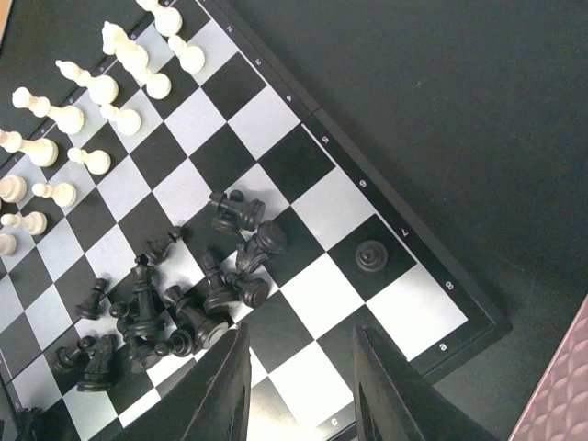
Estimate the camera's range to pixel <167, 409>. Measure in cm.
5.5 cm
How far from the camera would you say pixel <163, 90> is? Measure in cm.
22.2 cm
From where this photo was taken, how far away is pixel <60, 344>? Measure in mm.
228 mm
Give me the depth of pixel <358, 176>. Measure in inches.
7.2 in
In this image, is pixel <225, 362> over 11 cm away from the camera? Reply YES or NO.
NO
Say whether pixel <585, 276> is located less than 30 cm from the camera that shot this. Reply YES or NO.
YES
